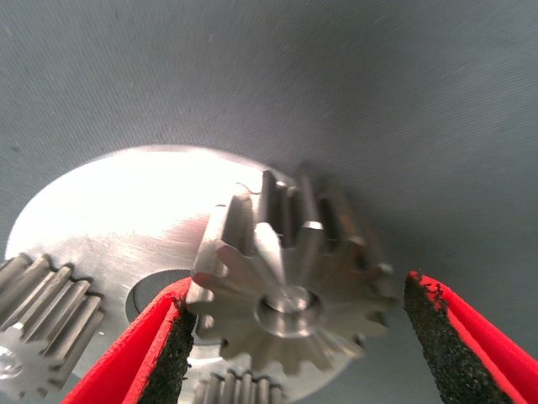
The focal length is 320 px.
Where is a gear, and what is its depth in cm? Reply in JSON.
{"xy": [294, 299], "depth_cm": 8.2}
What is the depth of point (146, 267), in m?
0.113
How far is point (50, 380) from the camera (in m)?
0.102
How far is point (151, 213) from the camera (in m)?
0.103
